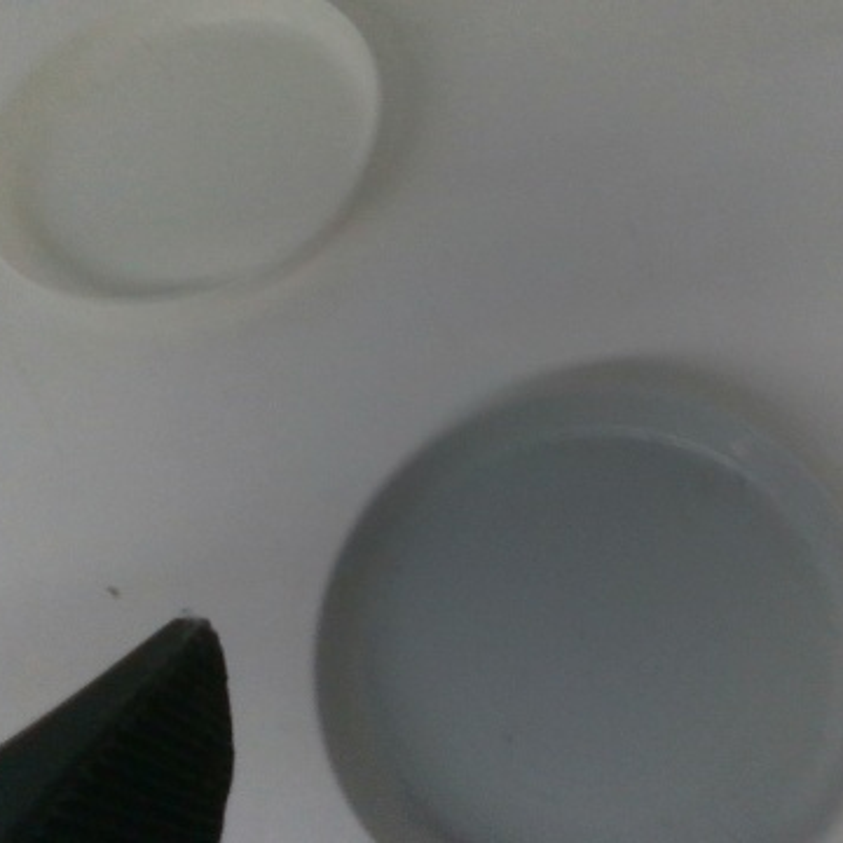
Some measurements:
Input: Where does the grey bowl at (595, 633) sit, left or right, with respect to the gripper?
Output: right
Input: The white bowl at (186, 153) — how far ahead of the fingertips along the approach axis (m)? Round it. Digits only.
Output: 0.39
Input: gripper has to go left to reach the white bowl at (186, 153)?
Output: yes
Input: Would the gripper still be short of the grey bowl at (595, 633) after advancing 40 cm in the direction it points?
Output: no
